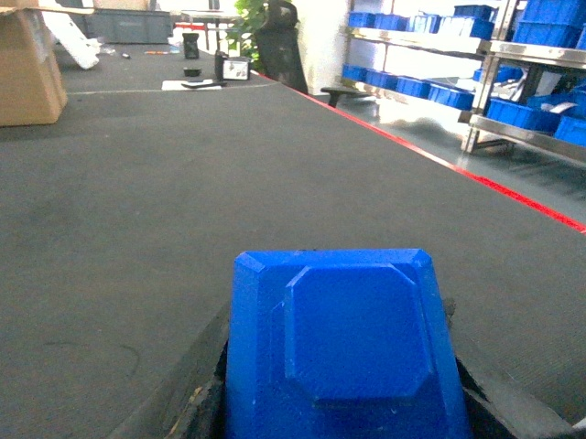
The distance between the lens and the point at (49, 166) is 0.70 m.
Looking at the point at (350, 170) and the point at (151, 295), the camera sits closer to the point at (151, 295).
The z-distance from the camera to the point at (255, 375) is 0.07 m.
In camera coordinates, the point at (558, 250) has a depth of 0.53 m.
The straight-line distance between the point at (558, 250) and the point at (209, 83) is 1.31 m.
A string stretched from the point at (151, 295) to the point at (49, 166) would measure 0.47 m.
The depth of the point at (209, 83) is 1.44 m.
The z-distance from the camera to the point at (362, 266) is 0.07 m.
